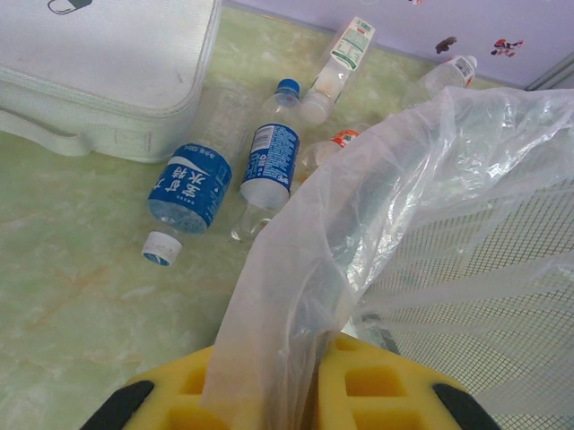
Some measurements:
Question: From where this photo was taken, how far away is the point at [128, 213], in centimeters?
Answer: 35.2 centimeters

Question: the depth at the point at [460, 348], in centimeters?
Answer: 18.8 centimeters

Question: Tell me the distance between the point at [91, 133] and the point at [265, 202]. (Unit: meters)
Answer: 0.176 meters

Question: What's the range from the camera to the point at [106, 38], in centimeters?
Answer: 31.7 centimeters

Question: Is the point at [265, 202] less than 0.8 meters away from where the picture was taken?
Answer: yes

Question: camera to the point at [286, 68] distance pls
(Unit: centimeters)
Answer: 52.4 centimeters

